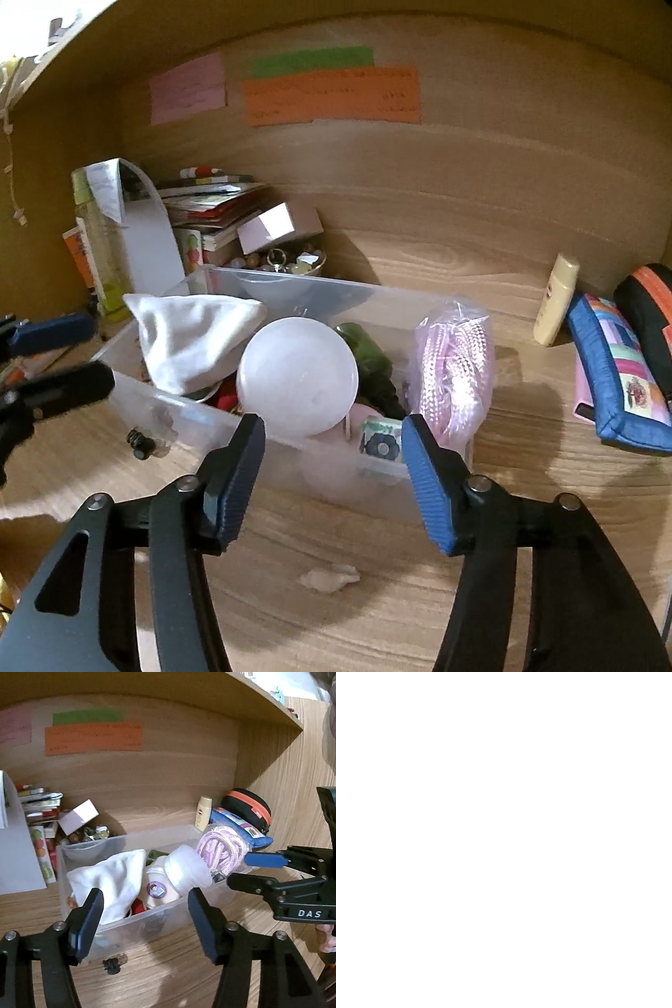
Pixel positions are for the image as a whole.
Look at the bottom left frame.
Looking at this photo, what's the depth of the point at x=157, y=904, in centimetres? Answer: 23.9 cm
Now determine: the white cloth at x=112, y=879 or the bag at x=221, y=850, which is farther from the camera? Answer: The bag
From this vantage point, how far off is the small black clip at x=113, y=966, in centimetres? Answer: 15.4 cm
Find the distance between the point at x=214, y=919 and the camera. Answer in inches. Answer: 3.1 in
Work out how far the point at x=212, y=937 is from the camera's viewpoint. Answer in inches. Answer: 2.6 in
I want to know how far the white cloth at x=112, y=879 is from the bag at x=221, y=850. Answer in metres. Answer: 0.171 m
